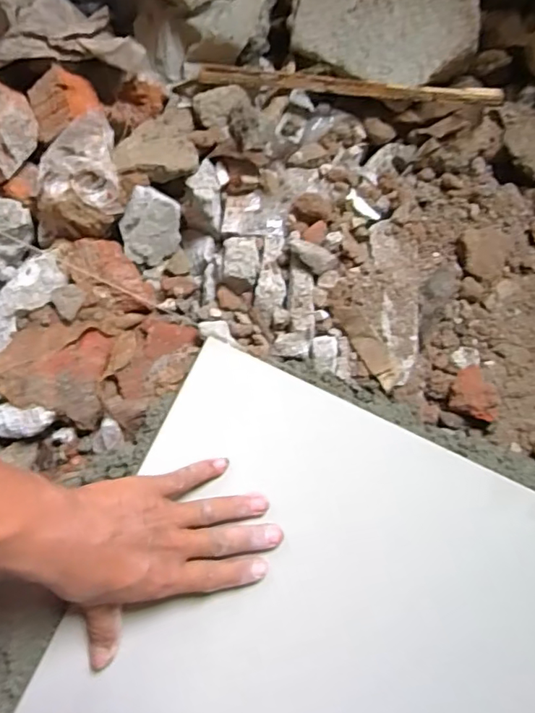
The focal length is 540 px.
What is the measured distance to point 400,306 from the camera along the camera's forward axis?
471 millimetres

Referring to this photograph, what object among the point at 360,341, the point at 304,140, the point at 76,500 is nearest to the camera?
the point at 76,500

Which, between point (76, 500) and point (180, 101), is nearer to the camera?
point (76, 500)

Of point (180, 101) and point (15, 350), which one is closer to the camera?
point (15, 350)

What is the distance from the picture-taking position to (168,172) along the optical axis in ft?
1.583

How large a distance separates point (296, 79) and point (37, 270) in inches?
11.45

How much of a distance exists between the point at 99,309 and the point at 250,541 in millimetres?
240

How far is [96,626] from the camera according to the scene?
367mm

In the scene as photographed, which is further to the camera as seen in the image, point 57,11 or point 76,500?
point 57,11

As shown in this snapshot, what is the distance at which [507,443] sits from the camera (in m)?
0.464

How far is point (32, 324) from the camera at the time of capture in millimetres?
466

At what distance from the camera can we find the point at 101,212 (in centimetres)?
45.9

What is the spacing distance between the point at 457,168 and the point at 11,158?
1.316 feet

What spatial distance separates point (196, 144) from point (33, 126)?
0.483 feet

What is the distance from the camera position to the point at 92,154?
0.451m

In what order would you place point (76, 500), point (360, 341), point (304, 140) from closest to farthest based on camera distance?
point (76, 500)
point (360, 341)
point (304, 140)

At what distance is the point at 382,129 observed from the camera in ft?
1.652

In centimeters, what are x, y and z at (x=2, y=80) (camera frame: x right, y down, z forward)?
(-25.6, -26.7, 51.9)

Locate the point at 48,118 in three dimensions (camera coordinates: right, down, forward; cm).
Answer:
(-20.0, -21.7, 49.1)

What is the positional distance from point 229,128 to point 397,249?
0.636 feet

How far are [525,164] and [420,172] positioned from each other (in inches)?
3.68

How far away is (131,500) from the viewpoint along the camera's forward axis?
361mm

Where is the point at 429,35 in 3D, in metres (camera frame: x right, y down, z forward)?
(0.143, -0.283, 0.473)
